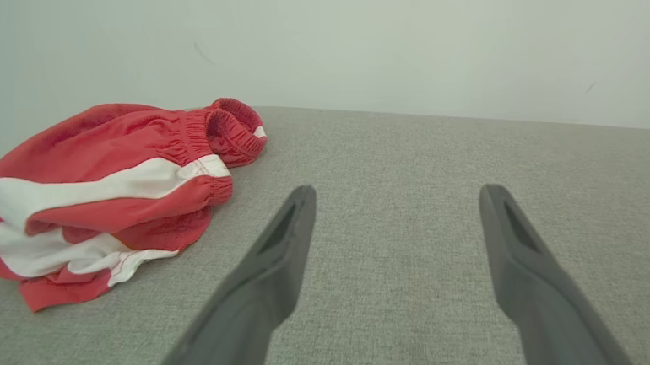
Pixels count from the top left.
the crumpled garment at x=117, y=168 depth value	28.2 cm
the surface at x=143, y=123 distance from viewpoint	34.4 cm
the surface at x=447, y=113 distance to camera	61.8 cm
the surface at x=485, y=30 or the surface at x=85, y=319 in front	The surface at x=85, y=319
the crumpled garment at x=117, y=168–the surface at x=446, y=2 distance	46.1 cm
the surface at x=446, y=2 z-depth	54.4 cm
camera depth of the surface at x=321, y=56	61.5 cm
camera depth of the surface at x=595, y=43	52.7 cm
